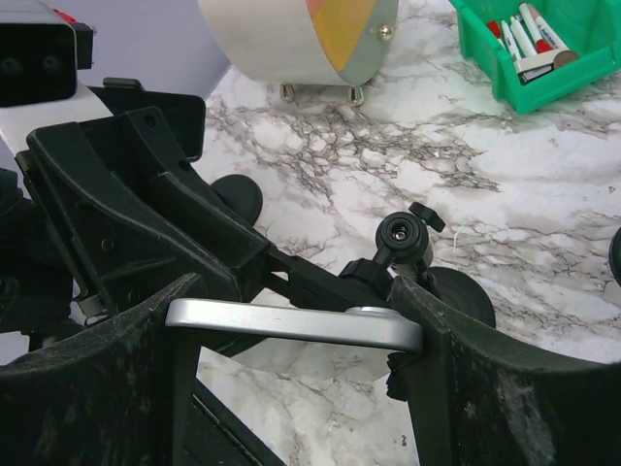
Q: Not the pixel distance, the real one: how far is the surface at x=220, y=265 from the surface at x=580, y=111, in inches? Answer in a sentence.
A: The surface at x=580, y=111 lies at a distance from the surface at x=220, y=265 of about 18.2 inches.
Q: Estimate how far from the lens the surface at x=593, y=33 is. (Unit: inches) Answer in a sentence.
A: The surface at x=593, y=33 has a depth from the camera of 16.7 inches.
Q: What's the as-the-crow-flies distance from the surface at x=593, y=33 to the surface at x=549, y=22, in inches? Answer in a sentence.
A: The straight-line distance between the surface at x=593, y=33 and the surface at x=549, y=22 is 2.9 inches.
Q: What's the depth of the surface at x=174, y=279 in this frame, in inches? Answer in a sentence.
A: The camera's distance to the surface at x=174, y=279 comes out to 6.9 inches.
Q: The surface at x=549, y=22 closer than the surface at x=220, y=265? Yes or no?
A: no
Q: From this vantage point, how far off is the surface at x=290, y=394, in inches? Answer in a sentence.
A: The surface at x=290, y=394 is at a depth of 16.8 inches.
